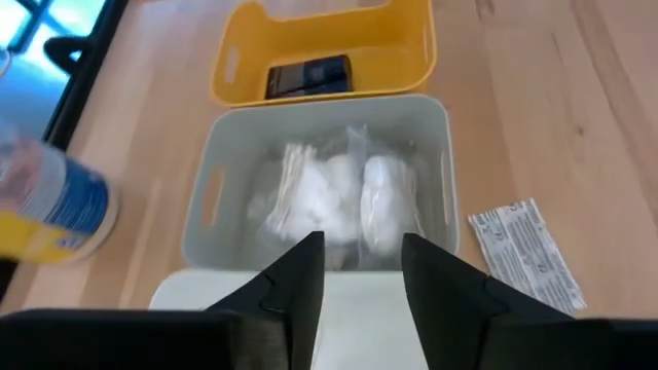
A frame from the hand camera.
How much further along its pointing direction must the tool tip go to reach the level of the grey tray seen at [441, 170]?
(A) 32 mm (B) 68 mm (C) 146 mm (D) 15 mm
C
How far the fingers are from the dark packet?
(A) 296 mm (B) 612 mm
A
is it lined up with the grey tray within 30 mm or not
(A) Yes (B) No
B
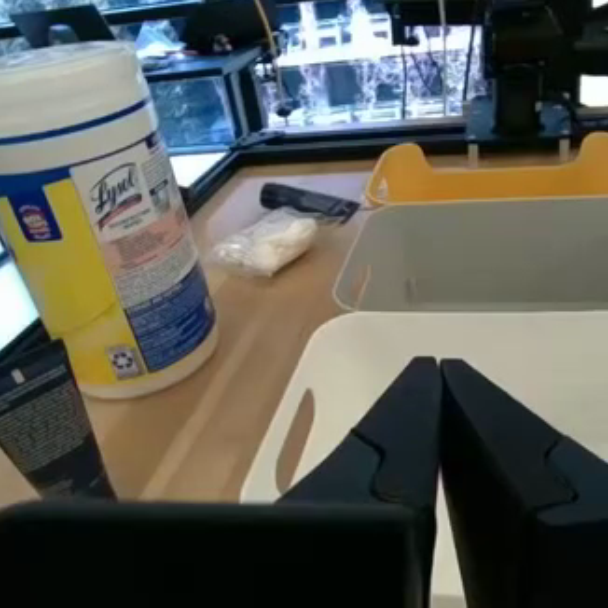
How much further along its pointing direction must the tool tip go to reach the level of the blue label?
(A) 804 mm (B) 227 mm (C) 427 mm
B
